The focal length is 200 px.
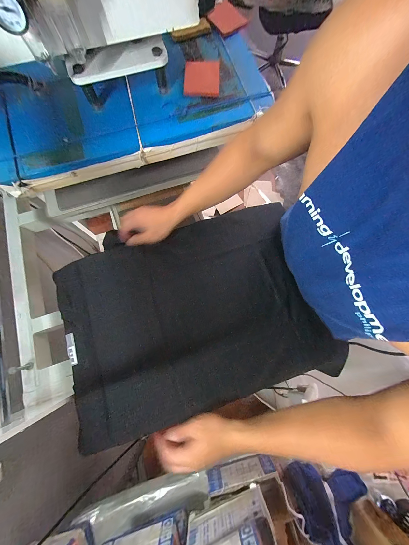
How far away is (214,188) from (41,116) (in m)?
0.373

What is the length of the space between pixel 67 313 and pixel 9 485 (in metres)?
0.491

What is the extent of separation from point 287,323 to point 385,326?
23.9 centimetres

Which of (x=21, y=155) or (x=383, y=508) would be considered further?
(x=383, y=508)

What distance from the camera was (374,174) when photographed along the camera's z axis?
0.177 m

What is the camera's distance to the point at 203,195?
417 millimetres

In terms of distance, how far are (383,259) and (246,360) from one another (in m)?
0.312

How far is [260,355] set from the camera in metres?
0.423

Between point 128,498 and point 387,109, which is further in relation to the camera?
point 128,498

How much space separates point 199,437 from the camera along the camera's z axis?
0.336 metres

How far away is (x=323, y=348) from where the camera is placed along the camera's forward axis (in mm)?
414

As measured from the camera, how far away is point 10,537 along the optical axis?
0.451 metres

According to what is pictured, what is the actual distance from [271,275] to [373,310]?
0.867 ft

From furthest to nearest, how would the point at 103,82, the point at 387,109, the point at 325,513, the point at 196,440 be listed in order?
1. the point at 325,513
2. the point at 103,82
3. the point at 196,440
4. the point at 387,109

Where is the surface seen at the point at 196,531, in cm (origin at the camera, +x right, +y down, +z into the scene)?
(-1.4, 47.3, 36.5)

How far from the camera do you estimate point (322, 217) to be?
0.822 feet

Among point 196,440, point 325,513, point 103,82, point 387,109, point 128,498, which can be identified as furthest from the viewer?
point 128,498

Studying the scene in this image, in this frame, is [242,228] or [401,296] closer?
[401,296]

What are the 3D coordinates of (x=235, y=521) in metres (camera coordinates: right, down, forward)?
(0.056, 0.445, 0.357)

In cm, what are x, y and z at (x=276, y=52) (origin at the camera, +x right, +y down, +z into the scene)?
(61.1, -187.1, 169.9)

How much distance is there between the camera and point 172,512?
47.5 cm

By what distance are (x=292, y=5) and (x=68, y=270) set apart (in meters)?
2.054

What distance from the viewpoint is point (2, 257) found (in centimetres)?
53.6
